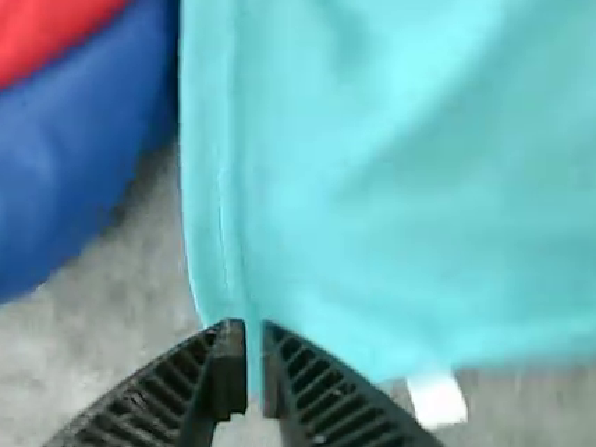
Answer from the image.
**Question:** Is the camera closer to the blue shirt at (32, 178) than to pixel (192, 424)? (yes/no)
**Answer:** no

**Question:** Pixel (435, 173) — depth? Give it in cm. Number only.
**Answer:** 20.4

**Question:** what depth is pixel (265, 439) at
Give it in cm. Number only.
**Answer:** 21.0

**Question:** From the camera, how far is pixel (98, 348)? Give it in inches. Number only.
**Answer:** 8.2

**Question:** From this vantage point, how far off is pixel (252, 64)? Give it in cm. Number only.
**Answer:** 19.3

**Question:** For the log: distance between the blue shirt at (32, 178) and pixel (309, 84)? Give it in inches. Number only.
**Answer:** 3.4

